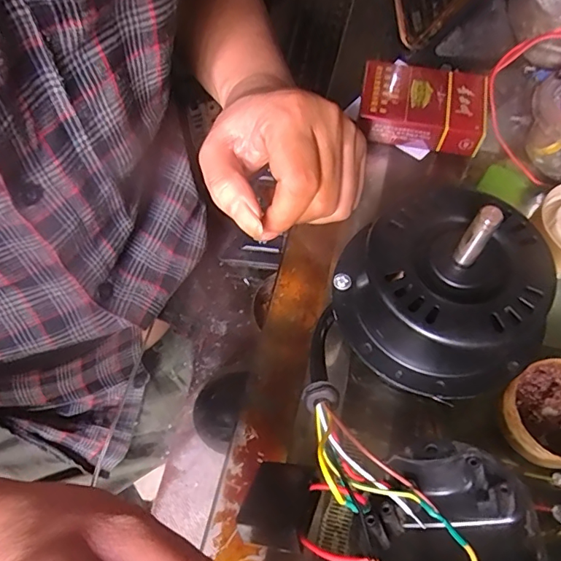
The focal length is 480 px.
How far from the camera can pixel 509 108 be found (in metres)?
0.390

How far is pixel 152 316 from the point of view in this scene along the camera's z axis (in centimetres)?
37.9

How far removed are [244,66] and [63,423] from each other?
0.350 metres

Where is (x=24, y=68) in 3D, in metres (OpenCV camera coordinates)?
(-0.121, -0.099, 0.237)

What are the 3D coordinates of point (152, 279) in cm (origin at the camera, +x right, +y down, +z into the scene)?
(-10.1, 0.0, 38.3)

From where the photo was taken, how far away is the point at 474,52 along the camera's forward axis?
15.59 inches

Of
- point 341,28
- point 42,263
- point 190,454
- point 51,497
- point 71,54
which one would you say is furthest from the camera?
point 341,28

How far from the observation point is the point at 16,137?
24.8cm

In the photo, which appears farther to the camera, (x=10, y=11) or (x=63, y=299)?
(x=63, y=299)

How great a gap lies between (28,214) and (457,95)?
29.5cm

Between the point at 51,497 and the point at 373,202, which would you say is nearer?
the point at 51,497

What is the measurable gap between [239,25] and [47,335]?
0.856 ft

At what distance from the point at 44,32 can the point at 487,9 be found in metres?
0.353

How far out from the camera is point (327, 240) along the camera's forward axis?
32.7 centimetres

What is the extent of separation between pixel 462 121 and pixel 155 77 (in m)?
0.206

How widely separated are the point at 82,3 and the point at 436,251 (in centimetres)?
19.8

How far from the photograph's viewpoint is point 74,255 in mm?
320

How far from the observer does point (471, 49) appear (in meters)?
0.400

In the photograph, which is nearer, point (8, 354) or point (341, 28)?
point (8, 354)

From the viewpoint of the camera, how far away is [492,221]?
0.197 metres

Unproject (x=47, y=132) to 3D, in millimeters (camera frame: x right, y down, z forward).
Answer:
(-124, -78, 264)

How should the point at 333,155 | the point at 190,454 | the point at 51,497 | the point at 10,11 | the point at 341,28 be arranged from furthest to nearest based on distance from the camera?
the point at 341,28 → the point at 190,454 → the point at 333,155 → the point at 10,11 → the point at 51,497

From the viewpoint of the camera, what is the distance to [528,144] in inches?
14.32
